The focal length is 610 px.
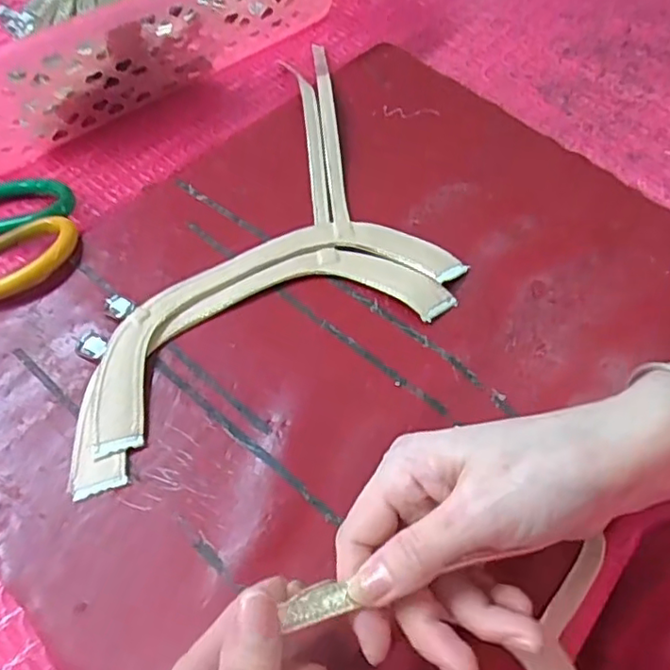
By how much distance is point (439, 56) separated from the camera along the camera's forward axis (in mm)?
485

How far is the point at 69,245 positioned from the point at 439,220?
0.698 feet

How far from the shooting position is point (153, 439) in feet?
0.96

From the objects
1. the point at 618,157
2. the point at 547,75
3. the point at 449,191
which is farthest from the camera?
the point at 547,75

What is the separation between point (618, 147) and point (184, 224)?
303mm

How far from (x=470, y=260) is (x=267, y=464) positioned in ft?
0.53

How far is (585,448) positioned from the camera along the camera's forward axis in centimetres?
20.3

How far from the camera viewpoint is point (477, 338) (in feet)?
1.06

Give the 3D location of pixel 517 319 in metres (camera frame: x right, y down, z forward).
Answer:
(0.100, -0.009, 0.334)

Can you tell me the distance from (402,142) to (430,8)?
189 millimetres

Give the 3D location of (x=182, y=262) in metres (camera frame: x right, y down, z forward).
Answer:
(-0.086, -0.041, 0.346)

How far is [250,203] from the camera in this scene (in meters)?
0.37

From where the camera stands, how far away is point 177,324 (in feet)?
1.05

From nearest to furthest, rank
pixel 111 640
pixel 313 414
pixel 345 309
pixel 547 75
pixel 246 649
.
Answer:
1. pixel 246 649
2. pixel 111 640
3. pixel 313 414
4. pixel 345 309
5. pixel 547 75

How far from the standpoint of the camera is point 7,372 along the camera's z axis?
306 millimetres

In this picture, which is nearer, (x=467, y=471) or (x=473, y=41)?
(x=467, y=471)

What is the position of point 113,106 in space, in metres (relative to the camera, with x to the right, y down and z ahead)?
(-0.149, -0.154, 0.412)

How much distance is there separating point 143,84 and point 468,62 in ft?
0.81

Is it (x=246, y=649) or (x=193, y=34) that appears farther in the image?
(x=193, y=34)

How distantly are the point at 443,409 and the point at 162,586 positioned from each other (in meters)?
0.15

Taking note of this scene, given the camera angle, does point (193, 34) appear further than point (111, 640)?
Yes

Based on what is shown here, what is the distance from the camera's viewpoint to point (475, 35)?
49.6cm

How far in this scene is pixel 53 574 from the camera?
25.9cm
